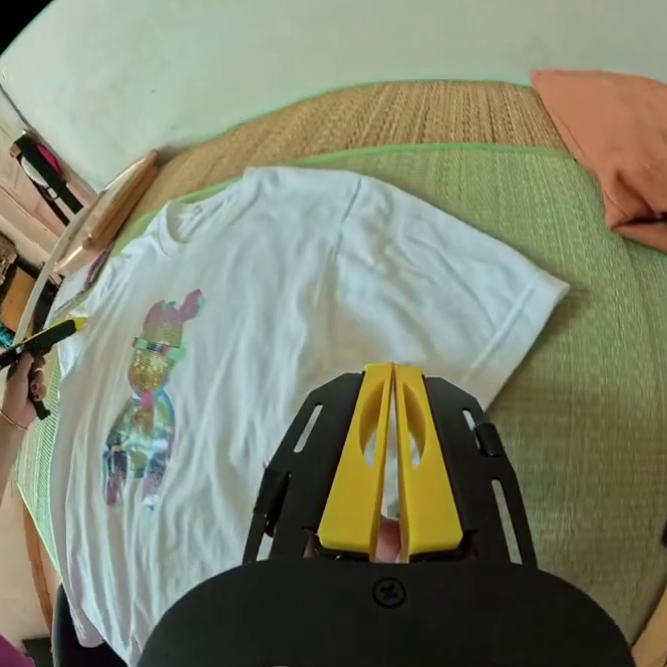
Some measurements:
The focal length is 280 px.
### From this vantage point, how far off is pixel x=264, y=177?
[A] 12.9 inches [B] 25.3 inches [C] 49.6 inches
A

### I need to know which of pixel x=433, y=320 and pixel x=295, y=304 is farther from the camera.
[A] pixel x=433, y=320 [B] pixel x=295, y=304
B

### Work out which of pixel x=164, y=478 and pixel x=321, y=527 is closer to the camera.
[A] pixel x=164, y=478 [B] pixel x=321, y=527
B

